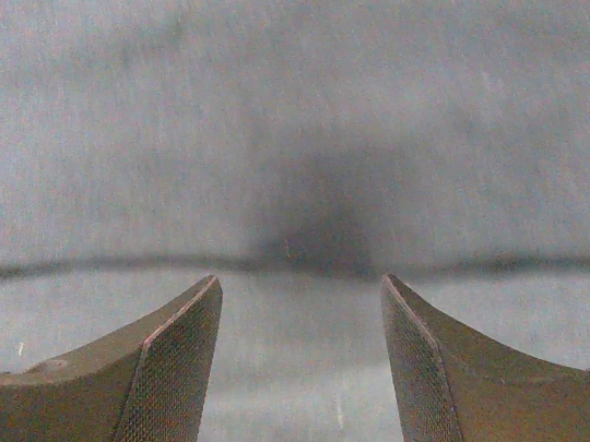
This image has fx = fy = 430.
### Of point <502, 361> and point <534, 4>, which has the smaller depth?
point <502, 361>

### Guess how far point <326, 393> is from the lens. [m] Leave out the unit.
0.203

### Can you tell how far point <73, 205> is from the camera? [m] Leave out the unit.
0.182

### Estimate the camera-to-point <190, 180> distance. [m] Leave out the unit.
0.174

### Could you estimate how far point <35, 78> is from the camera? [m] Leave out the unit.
0.164

